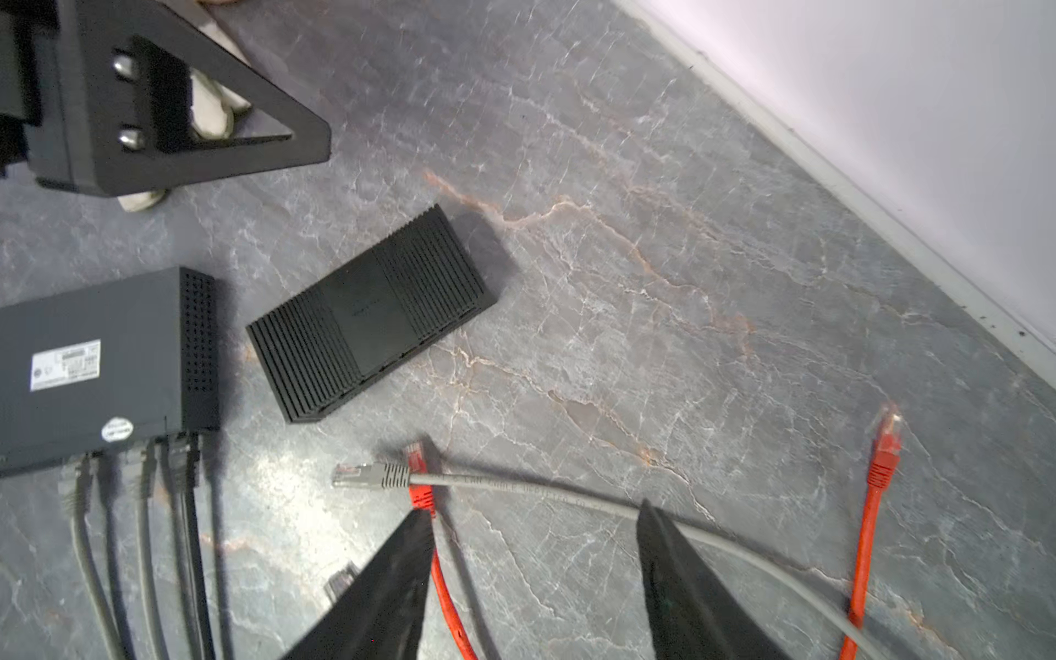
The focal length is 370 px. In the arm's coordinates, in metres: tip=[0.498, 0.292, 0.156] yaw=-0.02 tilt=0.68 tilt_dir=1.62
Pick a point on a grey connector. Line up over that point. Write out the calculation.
Grey connector: pixel (383, 475)
Going straight down, the gripper lands at: (541, 454)
Error right in the picture: about -0.092 m
Error up in the picture: about -0.009 m
Picture right, in the arm's axes = (cos(yaw), sin(yaw)) = (cos(-0.02), sin(-0.02)) = (1.000, -0.020)
Picture up, in the arm's axes = (-sin(yaw), cos(yaw)) = (0.020, 1.000)
Move = error right * picture right + error up * picture up = -0.092 * (1.000, -0.020) + (-0.009) * (0.020, 1.000) = (-0.092, -0.007) m
Target = tip + move = (0.498, 0.292) + (-0.092, -0.007) = (0.406, 0.285) m
Length of the move = sqrt((-0.092)^2 + (-0.007)^2) = 0.092 m
Lined up already (within 0.02 m)? 0.092 >= 0.02, so no
